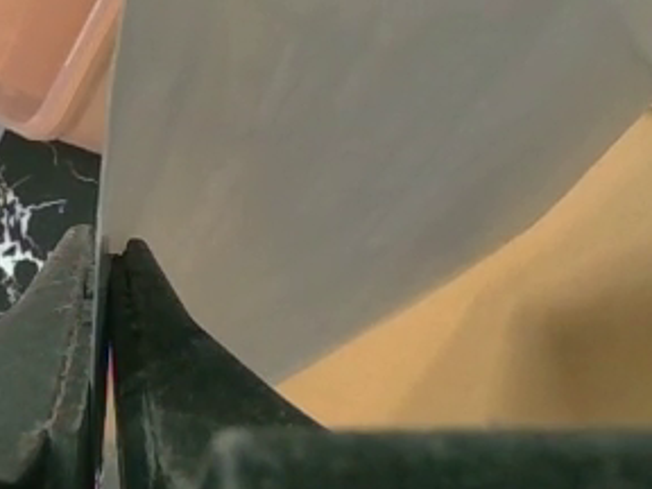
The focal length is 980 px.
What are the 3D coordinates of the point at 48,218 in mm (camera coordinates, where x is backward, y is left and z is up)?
(-755, 219, 19)

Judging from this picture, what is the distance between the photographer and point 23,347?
9.6cm

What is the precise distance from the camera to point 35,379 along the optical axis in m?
0.088

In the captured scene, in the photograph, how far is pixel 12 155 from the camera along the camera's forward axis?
0.807 m

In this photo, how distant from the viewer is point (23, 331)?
0.100 metres

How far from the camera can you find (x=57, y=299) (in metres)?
0.110

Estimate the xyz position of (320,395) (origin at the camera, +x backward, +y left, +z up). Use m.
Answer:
(-0.581, 0.006, -0.085)

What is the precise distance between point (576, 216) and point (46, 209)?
0.416m

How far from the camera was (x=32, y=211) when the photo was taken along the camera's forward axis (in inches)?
30.30

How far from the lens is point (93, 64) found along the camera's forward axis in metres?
0.615

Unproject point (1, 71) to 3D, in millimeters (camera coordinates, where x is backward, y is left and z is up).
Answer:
(-581, 202, 107)

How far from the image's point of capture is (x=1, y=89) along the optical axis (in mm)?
589

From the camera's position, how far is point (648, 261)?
505 millimetres
